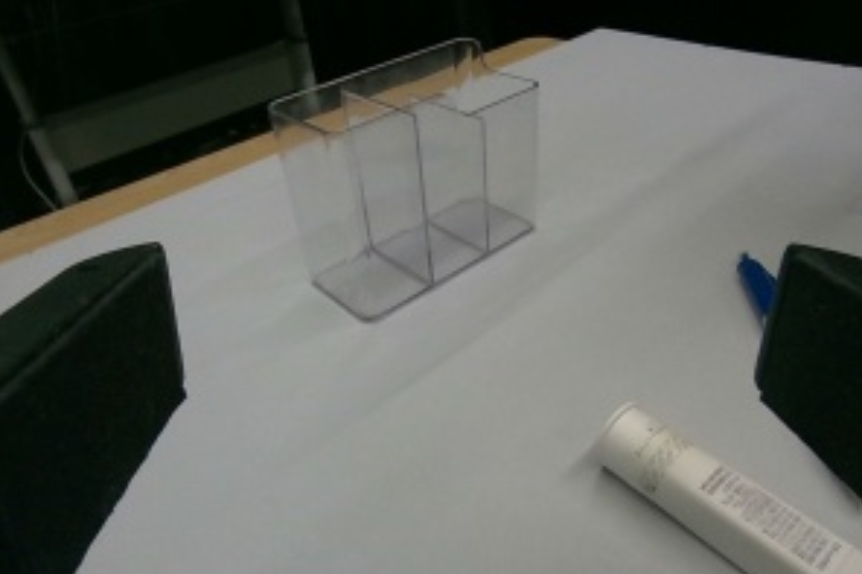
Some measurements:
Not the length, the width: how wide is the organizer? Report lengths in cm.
13.1 centimetres.
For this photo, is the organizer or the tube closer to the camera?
The tube.
